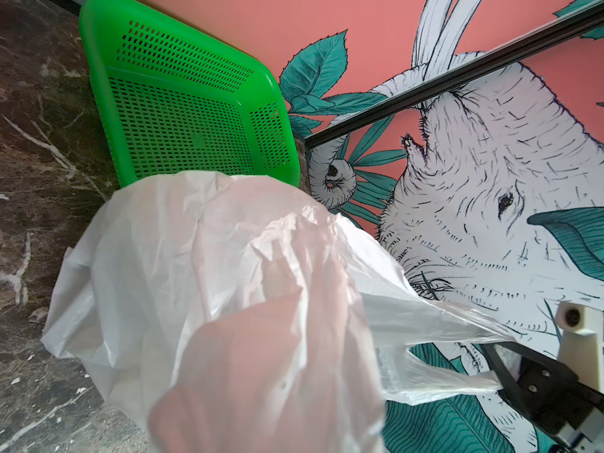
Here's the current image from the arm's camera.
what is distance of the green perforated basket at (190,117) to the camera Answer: approximately 0.470 m
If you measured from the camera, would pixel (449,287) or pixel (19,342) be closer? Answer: pixel (19,342)
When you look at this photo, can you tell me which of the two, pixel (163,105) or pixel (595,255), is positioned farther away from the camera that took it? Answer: pixel (595,255)
